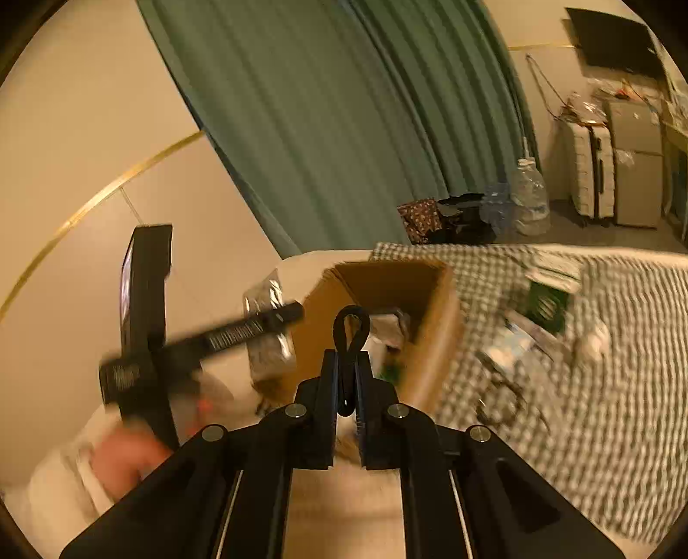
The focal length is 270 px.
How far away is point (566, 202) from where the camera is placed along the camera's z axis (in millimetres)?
1356

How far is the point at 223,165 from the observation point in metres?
0.758

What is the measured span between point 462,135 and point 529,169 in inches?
27.89

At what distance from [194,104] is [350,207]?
84.5 centimetres

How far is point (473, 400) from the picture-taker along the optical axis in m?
0.318

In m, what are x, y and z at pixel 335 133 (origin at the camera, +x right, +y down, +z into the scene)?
(-0.042, -0.715, 1.171)

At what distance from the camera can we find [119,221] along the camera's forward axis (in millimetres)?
525

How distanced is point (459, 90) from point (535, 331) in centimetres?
188.7

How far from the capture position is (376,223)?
1.403 meters

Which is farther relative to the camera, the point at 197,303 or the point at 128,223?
the point at 197,303

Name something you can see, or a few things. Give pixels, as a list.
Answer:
- checked cloth (605, 388)

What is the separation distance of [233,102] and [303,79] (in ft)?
1.397

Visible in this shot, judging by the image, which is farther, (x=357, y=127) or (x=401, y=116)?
(x=401, y=116)

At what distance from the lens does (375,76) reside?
145.4 centimetres

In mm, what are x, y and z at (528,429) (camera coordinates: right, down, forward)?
(237, 190, 242)

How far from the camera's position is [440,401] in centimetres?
34.1

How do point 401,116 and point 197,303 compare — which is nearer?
point 197,303

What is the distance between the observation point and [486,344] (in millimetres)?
369
